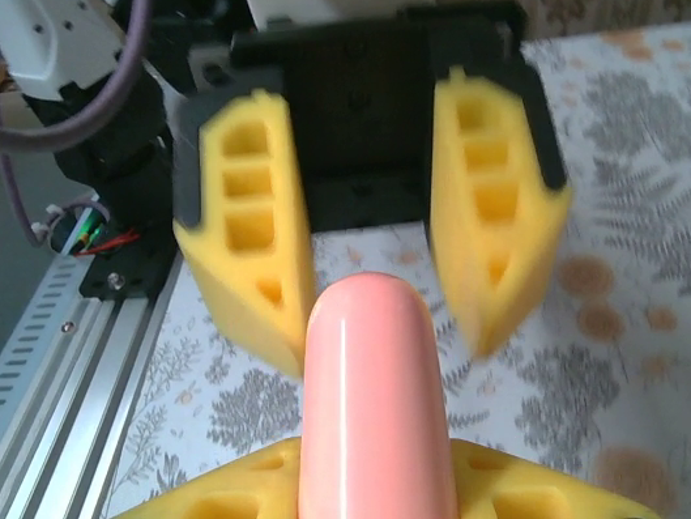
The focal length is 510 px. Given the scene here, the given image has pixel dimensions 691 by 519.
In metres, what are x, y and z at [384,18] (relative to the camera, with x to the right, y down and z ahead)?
(0.011, -0.067, 0.143)

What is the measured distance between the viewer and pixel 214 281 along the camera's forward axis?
0.107m

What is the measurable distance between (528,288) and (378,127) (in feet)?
0.249

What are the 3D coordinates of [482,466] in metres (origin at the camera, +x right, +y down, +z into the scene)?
(0.022, 0.033, 0.079)

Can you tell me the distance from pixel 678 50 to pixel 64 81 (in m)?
0.585

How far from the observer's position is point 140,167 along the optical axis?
16.91 inches

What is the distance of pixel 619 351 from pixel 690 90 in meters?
0.321

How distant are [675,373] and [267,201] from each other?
301 mm

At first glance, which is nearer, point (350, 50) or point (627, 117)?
point (350, 50)

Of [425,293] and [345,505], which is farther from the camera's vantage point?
[425,293]

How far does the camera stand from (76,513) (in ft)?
1.033

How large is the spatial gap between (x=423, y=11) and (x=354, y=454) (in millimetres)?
125

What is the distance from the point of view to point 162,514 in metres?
0.067

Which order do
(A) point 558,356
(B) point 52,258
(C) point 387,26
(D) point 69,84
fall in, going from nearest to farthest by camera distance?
1. (C) point 387,26
2. (A) point 558,356
3. (D) point 69,84
4. (B) point 52,258

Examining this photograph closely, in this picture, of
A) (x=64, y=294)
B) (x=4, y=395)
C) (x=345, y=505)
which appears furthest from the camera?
(x=64, y=294)

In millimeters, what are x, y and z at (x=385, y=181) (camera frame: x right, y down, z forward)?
(13, -25, 166)

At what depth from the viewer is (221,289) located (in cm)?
10.6

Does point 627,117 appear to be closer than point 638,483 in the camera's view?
No

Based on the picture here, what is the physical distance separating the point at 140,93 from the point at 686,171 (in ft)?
1.458

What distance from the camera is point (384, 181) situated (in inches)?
6.53

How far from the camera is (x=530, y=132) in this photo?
11.5 cm

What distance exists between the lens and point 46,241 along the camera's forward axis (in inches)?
19.60

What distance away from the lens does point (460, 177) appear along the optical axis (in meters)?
0.111
